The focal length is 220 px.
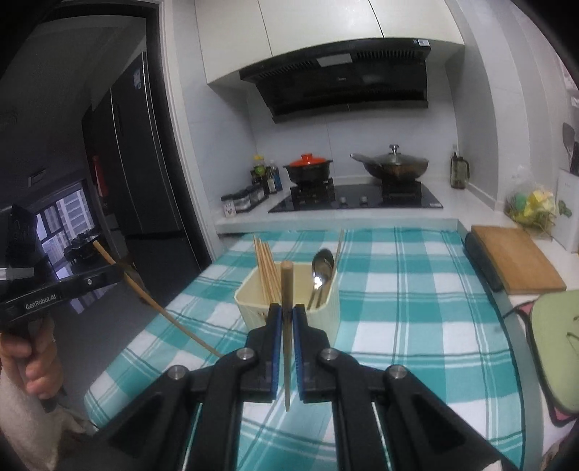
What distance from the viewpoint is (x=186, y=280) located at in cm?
124.0

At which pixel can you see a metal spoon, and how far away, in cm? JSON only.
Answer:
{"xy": [322, 269], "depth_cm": 38.7}

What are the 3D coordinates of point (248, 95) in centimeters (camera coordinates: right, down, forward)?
(-24.3, -101.6, 118.8)

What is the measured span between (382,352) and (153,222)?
1.28 metres

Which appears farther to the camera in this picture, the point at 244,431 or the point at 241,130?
the point at 241,130

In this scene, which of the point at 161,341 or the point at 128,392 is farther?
the point at 161,341

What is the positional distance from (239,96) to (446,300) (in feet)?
4.76

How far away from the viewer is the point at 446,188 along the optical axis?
90.0cm

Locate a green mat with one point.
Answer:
(557,344)

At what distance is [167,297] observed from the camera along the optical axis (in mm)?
1486

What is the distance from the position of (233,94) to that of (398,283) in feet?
4.31

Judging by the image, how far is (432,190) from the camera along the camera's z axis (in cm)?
89.9

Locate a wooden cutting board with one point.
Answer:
(514,260)

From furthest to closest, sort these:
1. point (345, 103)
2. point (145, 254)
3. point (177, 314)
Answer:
point (145, 254), point (345, 103), point (177, 314)

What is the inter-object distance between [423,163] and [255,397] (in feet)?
3.27

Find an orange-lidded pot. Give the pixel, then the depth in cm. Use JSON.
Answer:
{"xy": [308, 169], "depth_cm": 97.6}

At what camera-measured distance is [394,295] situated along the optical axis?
0.46 metres

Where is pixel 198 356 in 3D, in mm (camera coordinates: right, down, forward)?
(-185, 224, 407)

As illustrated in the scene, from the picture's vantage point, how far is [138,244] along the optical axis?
1.32m

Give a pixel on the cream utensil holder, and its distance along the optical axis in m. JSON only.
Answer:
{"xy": [328, 313], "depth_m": 0.328}

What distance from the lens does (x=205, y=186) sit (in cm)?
95.1

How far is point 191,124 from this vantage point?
82.8 centimetres

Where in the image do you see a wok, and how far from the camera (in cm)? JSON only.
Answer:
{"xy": [394, 164], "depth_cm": 76.2}
